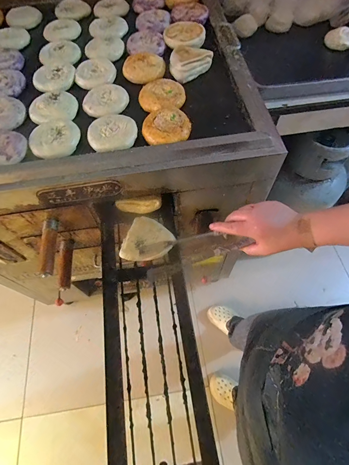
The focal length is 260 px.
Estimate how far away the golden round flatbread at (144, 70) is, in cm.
63.6
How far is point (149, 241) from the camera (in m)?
0.555
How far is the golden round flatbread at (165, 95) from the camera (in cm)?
58.5
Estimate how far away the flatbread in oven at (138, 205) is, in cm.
61.6
